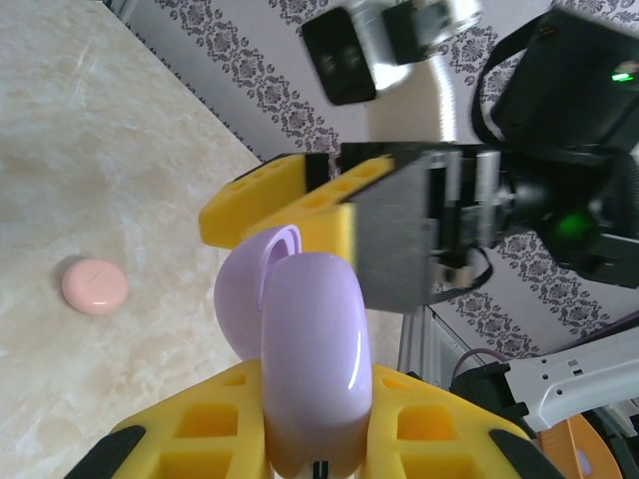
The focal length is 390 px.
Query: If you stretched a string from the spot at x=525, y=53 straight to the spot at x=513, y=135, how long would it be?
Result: roughly 1.5 inches
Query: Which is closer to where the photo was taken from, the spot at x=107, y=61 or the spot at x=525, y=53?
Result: the spot at x=525, y=53
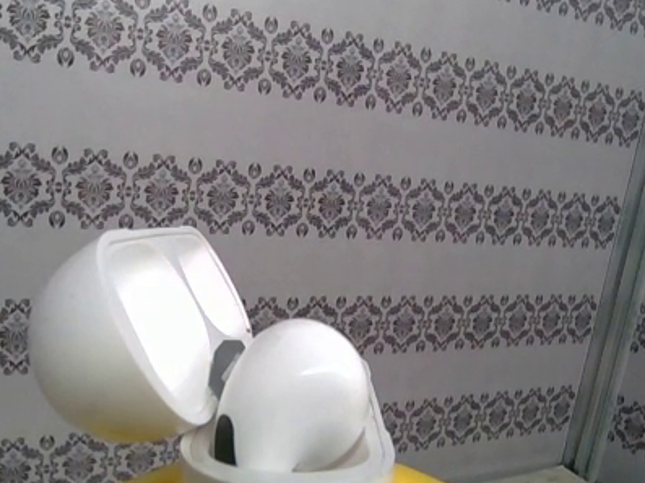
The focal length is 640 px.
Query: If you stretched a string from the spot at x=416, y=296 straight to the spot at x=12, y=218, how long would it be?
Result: roughly 17.4 inches
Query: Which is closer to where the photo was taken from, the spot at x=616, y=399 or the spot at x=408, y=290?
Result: the spot at x=408, y=290
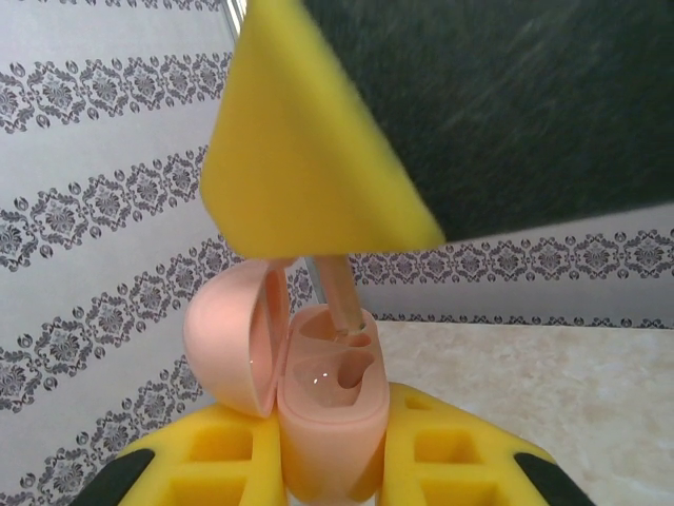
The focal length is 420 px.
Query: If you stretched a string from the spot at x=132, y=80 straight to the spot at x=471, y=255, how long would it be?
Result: roughly 22.3 inches
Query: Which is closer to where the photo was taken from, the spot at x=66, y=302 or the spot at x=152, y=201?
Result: the spot at x=66, y=302
